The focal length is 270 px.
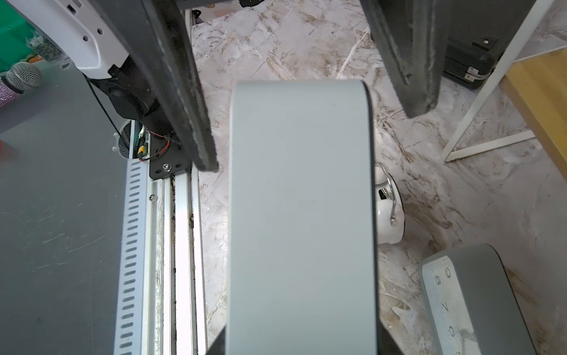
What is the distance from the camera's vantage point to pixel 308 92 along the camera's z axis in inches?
3.09

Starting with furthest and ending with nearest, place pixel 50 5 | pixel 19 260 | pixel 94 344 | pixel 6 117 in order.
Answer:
pixel 6 117
pixel 19 260
pixel 94 344
pixel 50 5

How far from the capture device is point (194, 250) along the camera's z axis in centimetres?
40.7

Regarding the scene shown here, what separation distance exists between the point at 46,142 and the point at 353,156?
2.250 feet

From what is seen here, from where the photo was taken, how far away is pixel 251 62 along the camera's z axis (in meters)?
0.535

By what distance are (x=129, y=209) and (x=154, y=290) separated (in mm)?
137

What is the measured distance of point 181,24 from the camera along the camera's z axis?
9.9 centimetres

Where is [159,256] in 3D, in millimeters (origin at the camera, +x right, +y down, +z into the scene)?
(-184, 111, 410)

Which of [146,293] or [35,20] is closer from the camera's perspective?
[35,20]

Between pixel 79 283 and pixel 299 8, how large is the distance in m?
0.612

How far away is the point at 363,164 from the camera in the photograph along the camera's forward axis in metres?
0.073

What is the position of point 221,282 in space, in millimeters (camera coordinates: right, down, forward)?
(-85, 137, 377)

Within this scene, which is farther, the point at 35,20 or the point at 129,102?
the point at 129,102

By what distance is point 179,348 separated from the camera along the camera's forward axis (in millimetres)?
355

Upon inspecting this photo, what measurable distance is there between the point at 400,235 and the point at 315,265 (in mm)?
255

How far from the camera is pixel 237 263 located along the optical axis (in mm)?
74

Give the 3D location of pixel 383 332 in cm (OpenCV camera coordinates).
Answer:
(3.2, 4.6, 8.1)

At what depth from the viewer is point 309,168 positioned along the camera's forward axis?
0.075 metres

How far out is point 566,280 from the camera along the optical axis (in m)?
0.284

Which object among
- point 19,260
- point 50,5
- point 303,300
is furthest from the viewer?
point 19,260

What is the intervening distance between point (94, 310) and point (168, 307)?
113mm

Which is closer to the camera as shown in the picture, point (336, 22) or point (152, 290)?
point (152, 290)

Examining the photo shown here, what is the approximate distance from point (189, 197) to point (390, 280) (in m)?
0.326
